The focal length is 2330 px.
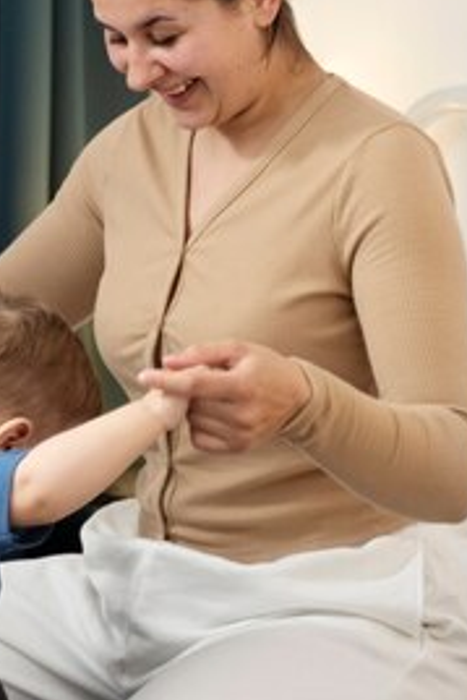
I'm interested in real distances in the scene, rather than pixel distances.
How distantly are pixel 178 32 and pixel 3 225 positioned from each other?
131cm

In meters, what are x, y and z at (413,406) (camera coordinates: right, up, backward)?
(0.15, -0.05, -1.97)

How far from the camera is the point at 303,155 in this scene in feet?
7.04

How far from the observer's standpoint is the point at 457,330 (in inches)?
79.9

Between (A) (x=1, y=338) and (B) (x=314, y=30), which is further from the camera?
(B) (x=314, y=30)

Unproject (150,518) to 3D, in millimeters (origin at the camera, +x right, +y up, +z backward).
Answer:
(-79, -159, -2207)

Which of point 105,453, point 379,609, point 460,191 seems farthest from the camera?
point 460,191

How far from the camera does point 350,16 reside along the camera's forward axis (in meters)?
3.31

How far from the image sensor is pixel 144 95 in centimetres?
362

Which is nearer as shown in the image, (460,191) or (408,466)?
(408,466)

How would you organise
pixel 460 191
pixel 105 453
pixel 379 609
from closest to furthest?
1. pixel 105 453
2. pixel 379 609
3. pixel 460 191

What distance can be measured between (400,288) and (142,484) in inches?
14.6

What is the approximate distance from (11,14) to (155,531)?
136 centimetres

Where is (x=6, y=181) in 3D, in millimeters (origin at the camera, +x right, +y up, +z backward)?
(-331, 245, -3378)

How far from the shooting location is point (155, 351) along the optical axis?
7.20 feet

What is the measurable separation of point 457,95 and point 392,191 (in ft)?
3.61

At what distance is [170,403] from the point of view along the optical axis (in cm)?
173

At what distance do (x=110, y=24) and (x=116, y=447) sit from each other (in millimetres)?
568

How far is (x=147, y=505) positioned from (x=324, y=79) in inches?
17.3

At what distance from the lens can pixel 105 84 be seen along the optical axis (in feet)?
11.8

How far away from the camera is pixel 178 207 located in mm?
2237

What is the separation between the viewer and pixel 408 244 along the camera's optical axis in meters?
2.04
